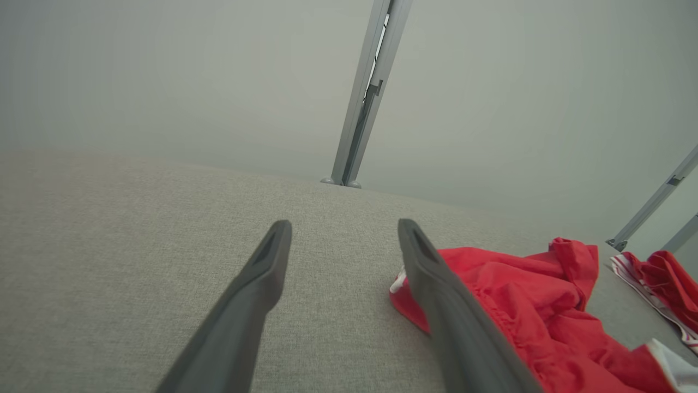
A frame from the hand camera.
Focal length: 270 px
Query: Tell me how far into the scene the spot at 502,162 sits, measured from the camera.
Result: around 29.3 inches
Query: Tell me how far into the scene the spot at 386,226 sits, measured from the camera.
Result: around 13.3 inches
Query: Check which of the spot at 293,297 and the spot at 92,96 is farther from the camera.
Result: the spot at 92,96
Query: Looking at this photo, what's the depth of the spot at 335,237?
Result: around 11.5 inches
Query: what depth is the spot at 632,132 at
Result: around 28.0 inches
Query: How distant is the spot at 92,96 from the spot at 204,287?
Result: around 25.4 inches
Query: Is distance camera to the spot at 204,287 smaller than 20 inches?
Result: yes
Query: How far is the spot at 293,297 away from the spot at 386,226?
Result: around 6.4 inches
